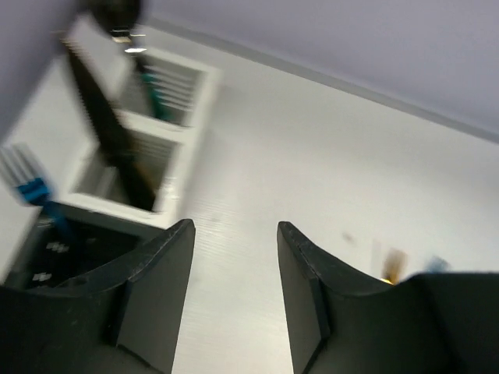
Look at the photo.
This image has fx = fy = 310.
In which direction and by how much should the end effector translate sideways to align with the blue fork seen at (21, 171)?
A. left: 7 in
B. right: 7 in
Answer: A. left: 7 in
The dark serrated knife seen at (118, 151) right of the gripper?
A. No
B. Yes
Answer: A. No
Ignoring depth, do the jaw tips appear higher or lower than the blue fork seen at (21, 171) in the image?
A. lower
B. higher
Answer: A. lower
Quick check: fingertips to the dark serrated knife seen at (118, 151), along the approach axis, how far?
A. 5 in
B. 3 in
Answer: A. 5 in
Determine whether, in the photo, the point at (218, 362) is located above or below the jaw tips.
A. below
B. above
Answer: A. below
